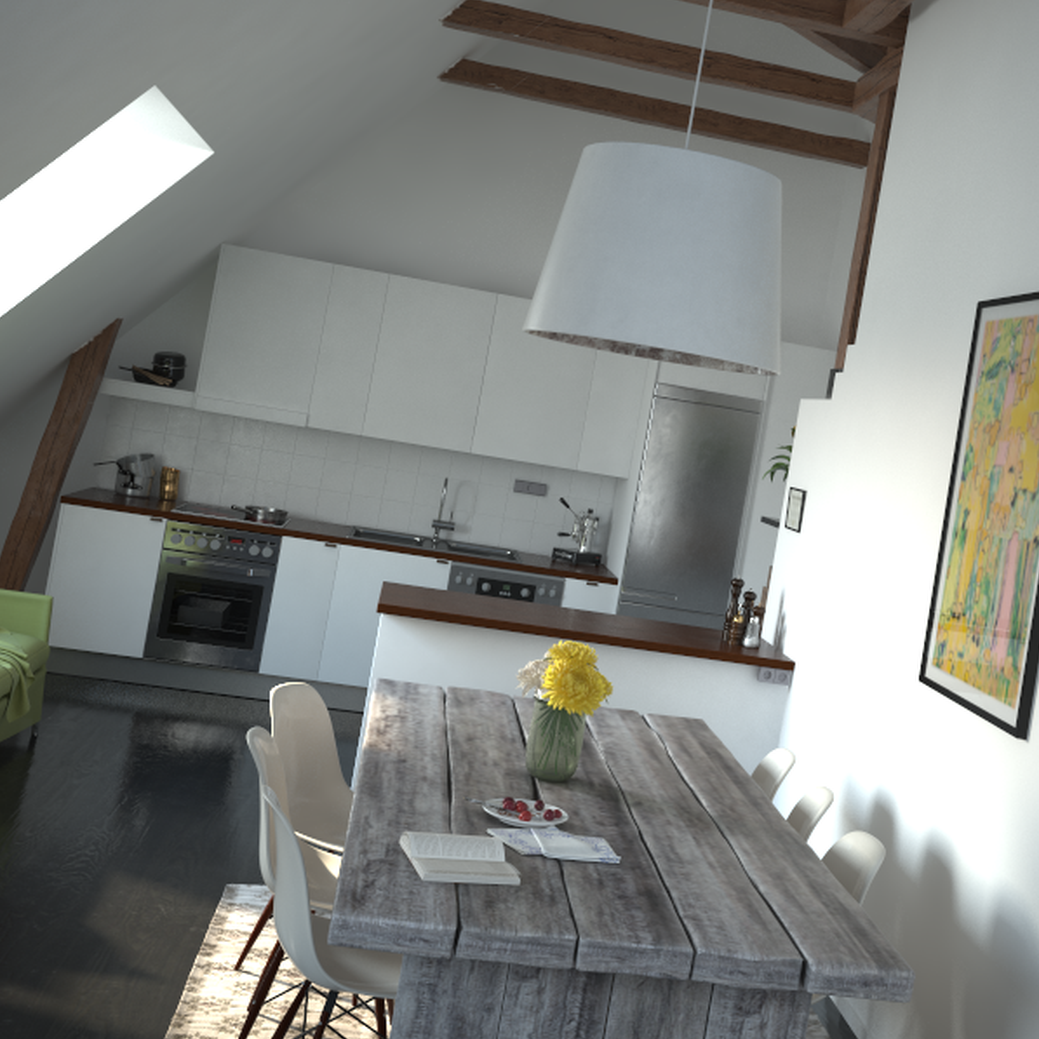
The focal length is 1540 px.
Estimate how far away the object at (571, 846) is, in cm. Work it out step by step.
Opposite edges: (537, 840), (618, 855)
Real size: about 18.6 cm
Size in the image = sqrt((618 - 537)^2 + (855 - 840)^2) = 82 px
Distance = focal length * real size / size in the image = 1540 * 18.6 / 82 = 349.3 cm
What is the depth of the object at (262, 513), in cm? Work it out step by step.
Opposite edges: (230, 509), (287, 517)
Real size: about 32.0 cm
Size in the image = sqrt((287 - 230)^2 + (517 - 509)^2) = 58 px
Distance = focal length * real size / size in the image = 1540 * 32.0 / 58 = 849.7 cm
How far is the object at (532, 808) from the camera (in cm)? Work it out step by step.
Opposite edges: (499, 808), (566, 812)
Real size: about 16.0 cm
Size in the image = sqrt((566 - 499)^2 + (812 - 808)^2) = 67 px
Distance = focal length * real size / size in the image = 1540 * 16.0 / 67 = 367.8 cm
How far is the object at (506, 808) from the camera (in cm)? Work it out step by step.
Opposite edges: (470, 801), (552, 814)
Real size: about 19.7 cm
Size in the image = sqrt((552 - 470)^2 + (814 - 801)^2) = 83 px
Distance = focal length * real size / size in the image = 1540 * 19.7 / 83 = 365.5 cm
